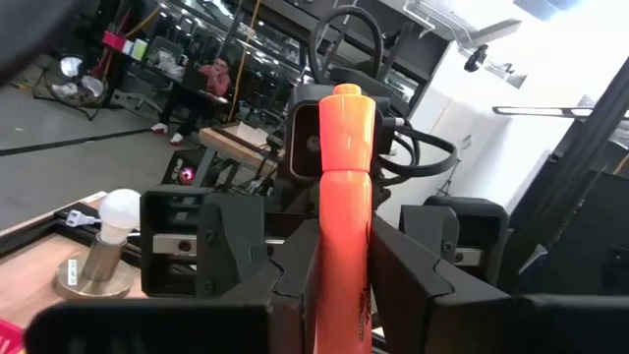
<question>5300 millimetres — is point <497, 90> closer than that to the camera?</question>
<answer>Yep.</answer>
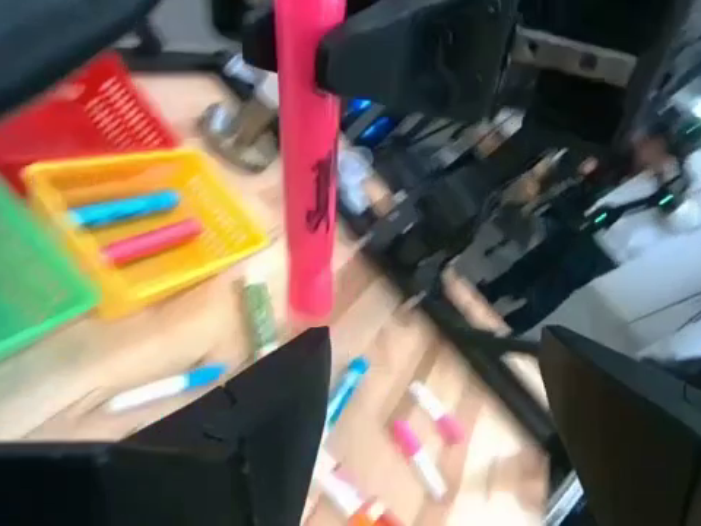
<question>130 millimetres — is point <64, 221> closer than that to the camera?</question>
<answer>Nope.</answer>
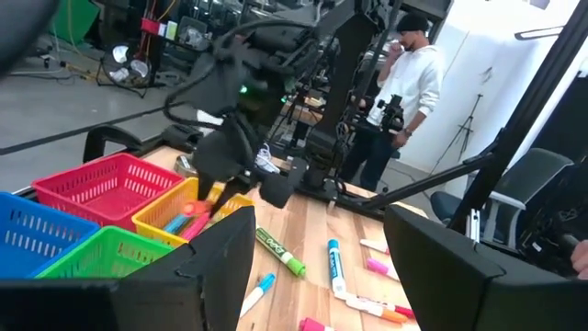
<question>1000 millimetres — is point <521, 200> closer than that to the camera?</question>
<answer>Nope.</answer>
